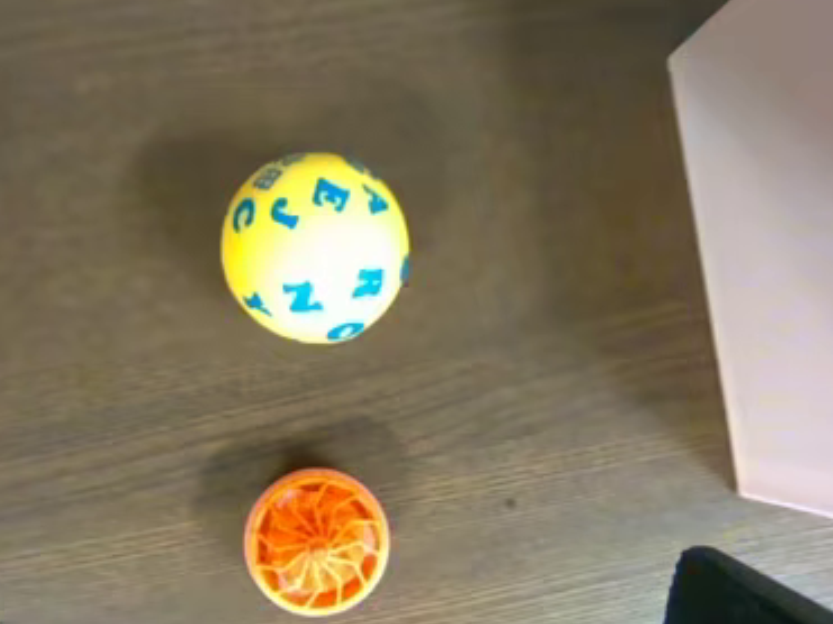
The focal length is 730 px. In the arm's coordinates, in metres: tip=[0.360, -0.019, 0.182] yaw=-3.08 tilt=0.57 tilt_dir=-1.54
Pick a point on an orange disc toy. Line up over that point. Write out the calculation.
Orange disc toy: pixel (315, 537)
Where the gripper would land: (320, 479)
Offset right in the image: about -0.001 m
Offset up in the image: about -0.020 m
Image right, in the arm's axes = (cos(yaw), sin(yaw)) = (cos(-3.08), sin(-3.08)) = (-0.998, -0.062)
Image up, in the arm's axes = (-sin(yaw), cos(yaw)) = (0.062, -0.998)
Move = offset right * image right + offset up * image up = -0.001 * (-0.998, -0.062) + (-0.020) * (0.062, -0.998) = (0.000, 0.020) m
Goal = tip + move = (0.360, -0.019) + (0.000, 0.020) = (0.360, 0.001) m
Length of the move = sqrt(0.000^2 + 0.020^2) = 0.02000 m
Lined up before the move (within 0.02 m)? 0.02000 >= 0.02, so no
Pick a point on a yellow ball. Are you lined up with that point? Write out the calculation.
Yellow ball: pixel (315, 227)
Where the gripper would land: (320, 479)
Offset right in the image: about -0.002 m
Offset up in the image: about 0.082 m
Image right, in the arm's axes = (cos(yaw), sin(yaw)) = (cos(-3.08), sin(-3.08)) = (-0.998, -0.062)
Image up, in the arm's axes = (-sin(yaw), cos(yaw)) = (0.062, -0.998)
Move = offset right * image right + offset up * image up = -0.002 * (-0.998, -0.062) + 0.082 * (0.062, -0.998) = (0.007, -0.082) m
Goal = tip + move = (0.360, -0.019) + (0.007, -0.082) = (0.367, -0.101) m
Length of the move = sqrt(0.007^2 + (-0.082)^2) = 0.082 m
Lined up (within 0.02 m)? 0.082 >= 0.02, so no
